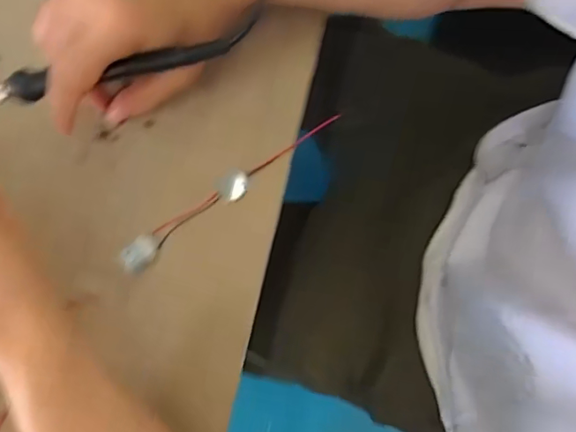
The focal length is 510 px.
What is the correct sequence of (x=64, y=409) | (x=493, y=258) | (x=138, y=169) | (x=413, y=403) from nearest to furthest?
(x=64, y=409) < (x=138, y=169) < (x=493, y=258) < (x=413, y=403)

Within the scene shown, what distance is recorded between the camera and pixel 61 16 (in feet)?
0.939

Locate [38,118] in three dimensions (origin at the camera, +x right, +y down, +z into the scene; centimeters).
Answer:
(-18.4, -7.2, 35.2)

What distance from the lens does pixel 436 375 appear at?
18.93 inches

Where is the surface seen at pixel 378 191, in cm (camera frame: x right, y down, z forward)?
(8.9, -2.5, 52.5)

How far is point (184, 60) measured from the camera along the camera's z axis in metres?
0.294

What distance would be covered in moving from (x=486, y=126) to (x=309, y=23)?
244 millimetres

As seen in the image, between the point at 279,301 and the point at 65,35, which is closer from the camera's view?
the point at 65,35

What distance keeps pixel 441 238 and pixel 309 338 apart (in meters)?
0.157

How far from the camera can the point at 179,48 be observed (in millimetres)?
291

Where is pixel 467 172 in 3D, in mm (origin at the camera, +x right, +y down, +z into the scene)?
(174, -44, 526)

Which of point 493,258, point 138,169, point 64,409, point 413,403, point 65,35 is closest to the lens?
point 64,409

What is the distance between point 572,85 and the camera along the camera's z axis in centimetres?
38.4

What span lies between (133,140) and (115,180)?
1.25 inches

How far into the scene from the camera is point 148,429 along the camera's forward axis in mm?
279

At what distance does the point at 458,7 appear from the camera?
43.4 cm

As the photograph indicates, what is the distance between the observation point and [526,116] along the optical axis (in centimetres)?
51.8

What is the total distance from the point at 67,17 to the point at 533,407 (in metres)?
0.359

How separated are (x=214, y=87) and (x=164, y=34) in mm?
79

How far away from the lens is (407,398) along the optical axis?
1.579 ft

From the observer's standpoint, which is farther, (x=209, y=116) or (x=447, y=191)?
(x=447, y=191)

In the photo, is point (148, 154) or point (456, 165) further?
point (456, 165)

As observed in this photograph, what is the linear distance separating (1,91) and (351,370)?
0.365 m
